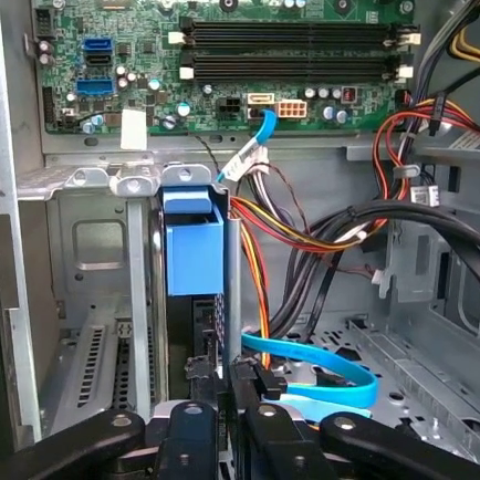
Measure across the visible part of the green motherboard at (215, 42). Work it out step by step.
Real size ≈ 21.6 cm
Opposite edges: (37, 42), (369, 42)
Size in pixels = 369 − 37 = 332 px
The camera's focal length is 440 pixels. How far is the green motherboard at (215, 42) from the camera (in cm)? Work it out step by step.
Depth = focal length × real size ÷ size in pixels = 440 × 21.6 ÷ 332 = 28.6 cm
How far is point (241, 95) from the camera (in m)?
0.290
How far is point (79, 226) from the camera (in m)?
0.315
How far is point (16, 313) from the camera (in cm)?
14.9
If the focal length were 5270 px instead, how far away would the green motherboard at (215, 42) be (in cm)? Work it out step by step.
Depth = focal length × real size ÷ size in pixels = 5270 × 21.6 ÷ 332 = 342.9 cm
